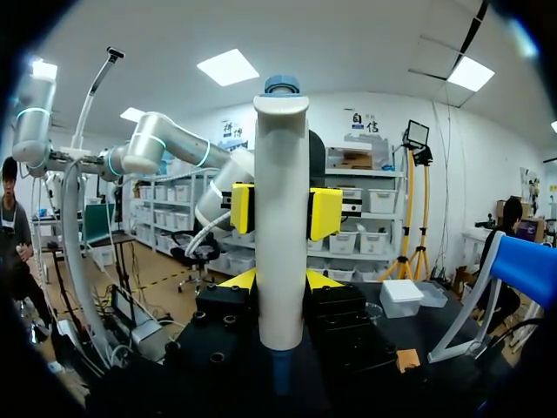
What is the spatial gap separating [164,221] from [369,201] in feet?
9.72

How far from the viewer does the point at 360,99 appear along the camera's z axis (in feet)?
6.89

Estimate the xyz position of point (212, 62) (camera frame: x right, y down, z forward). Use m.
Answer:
(-0.803, -1.631, 1.547)

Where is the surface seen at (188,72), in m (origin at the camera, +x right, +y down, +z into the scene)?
(-1.228, -1.709, 1.718)

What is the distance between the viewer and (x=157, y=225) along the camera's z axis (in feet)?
8.62

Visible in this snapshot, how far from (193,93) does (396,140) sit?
9.955 ft

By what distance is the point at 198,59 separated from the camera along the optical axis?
1.49 metres

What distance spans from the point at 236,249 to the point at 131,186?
9.834ft

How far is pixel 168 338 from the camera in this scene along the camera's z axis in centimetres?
70.2

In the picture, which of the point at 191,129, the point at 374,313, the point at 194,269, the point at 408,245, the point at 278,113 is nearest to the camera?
the point at 278,113

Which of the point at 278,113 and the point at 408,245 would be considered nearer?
the point at 278,113

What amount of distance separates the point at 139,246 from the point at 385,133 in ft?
15.28

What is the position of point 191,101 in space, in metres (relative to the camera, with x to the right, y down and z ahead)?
(-1.536, -1.733, 2.504)

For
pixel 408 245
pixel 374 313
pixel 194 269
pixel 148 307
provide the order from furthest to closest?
pixel 194 269 → pixel 408 245 → pixel 148 307 → pixel 374 313

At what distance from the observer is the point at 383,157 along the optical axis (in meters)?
2.02

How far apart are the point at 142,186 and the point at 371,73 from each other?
4.28m

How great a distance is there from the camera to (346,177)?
208.8 cm

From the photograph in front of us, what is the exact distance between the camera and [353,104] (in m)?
2.13

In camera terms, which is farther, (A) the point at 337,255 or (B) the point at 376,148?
(B) the point at 376,148

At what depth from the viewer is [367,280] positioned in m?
1.64

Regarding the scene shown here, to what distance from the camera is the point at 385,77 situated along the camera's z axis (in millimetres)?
1636

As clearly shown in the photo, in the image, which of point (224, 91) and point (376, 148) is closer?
point (376, 148)

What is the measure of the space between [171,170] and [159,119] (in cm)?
252.1
